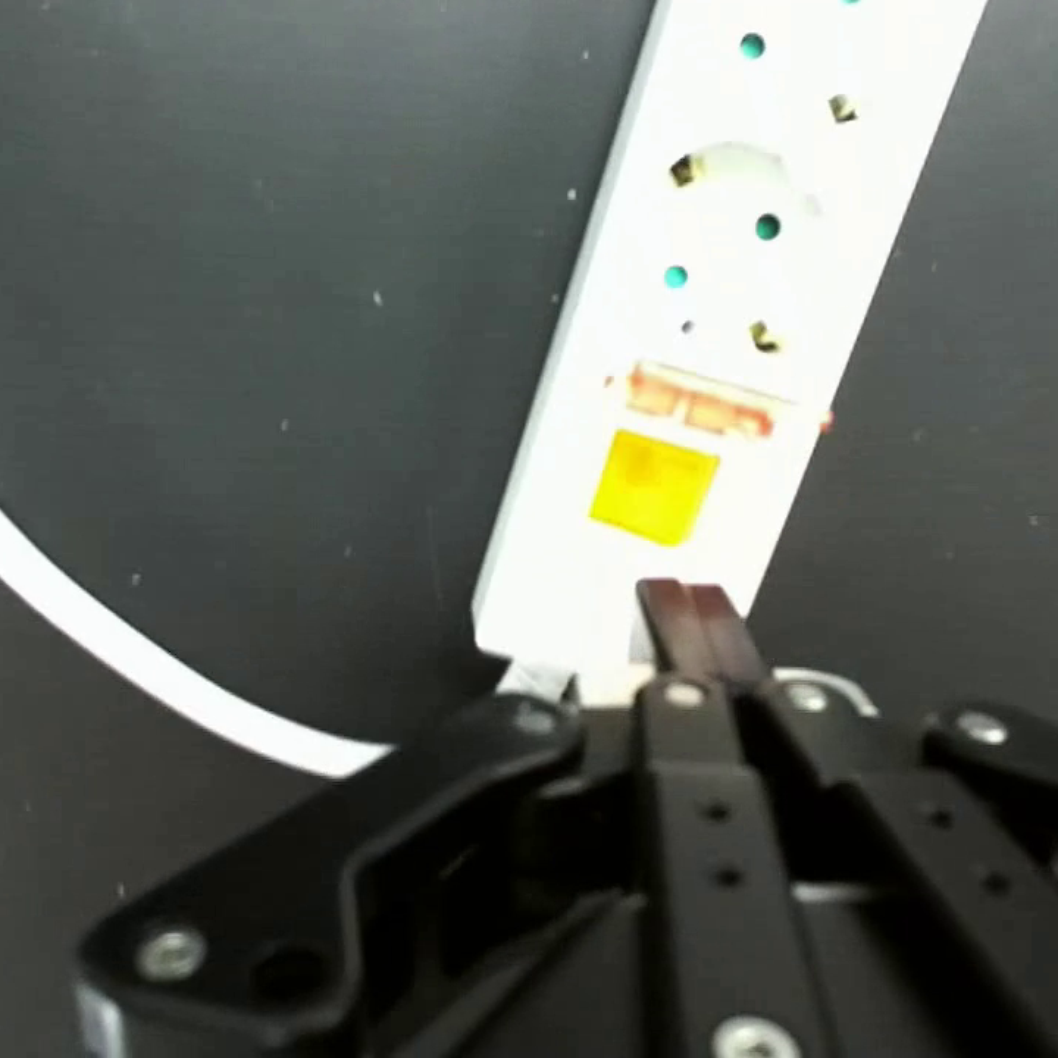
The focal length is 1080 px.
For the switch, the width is 2 centimeters.
